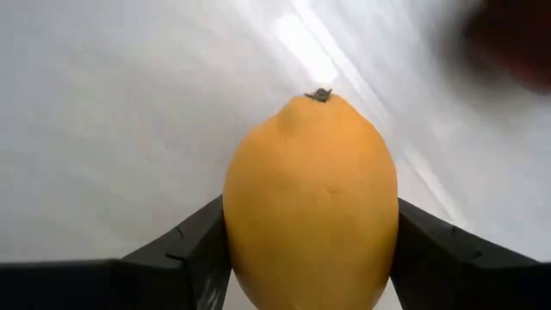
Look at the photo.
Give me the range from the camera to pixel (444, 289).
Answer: Somewhere near 0.065 m.
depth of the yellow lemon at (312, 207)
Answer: Roughly 0.072 m.
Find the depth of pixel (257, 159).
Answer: Around 0.080 m.
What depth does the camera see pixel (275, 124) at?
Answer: It's roughly 0.085 m from the lens.
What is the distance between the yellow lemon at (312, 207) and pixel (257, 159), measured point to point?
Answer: ~0.021 m
